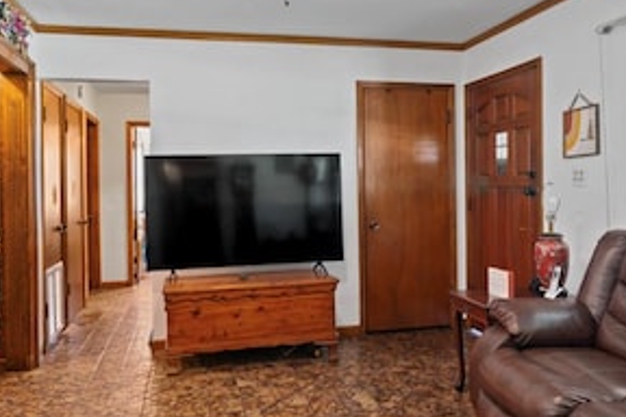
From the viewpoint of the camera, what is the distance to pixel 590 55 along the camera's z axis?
10.6 feet

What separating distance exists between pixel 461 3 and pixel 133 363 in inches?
134

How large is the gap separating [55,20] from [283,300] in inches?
104

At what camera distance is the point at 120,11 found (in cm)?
367

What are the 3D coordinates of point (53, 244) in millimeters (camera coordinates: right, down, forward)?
(-2088, 275, 4320)

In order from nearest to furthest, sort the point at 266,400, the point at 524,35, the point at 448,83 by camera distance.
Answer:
the point at 266,400, the point at 524,35, the point at 448,83

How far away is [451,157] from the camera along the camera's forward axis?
467 cm

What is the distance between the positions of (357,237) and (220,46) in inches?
74.8

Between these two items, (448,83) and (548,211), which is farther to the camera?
(448,83)

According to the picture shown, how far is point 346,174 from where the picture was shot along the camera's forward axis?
4446mm

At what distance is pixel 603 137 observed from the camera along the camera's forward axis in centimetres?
316

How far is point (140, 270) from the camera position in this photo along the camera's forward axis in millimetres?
6977

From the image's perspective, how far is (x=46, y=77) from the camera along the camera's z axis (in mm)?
3964

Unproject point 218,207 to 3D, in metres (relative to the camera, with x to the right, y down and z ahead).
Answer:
(-0.70, -0.02, 3.96)

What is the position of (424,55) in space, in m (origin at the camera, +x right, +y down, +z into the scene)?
(0.97, -1.34, 4.59)

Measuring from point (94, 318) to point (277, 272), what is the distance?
212cm

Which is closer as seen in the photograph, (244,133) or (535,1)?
(535,1)

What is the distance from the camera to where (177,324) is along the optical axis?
368 cm

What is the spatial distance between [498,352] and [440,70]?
9.43ft

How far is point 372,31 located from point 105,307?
3821 mm

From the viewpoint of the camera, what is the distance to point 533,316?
252 centimetres

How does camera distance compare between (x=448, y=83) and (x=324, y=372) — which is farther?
(x=448, y=83)

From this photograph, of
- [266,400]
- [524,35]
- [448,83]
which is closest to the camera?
[266,400]
